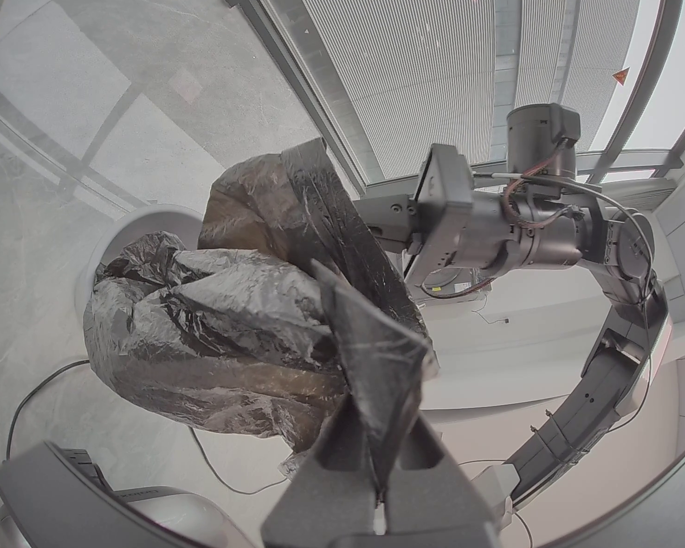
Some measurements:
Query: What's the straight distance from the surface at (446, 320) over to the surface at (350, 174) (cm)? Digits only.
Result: 138.4
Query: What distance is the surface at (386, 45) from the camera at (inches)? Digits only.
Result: 30.8
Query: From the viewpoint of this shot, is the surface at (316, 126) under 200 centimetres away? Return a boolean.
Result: true
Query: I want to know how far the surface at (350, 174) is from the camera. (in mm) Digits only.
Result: 1536
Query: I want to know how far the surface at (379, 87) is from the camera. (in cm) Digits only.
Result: 99.8
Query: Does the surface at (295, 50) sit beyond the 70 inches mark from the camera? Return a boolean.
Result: false
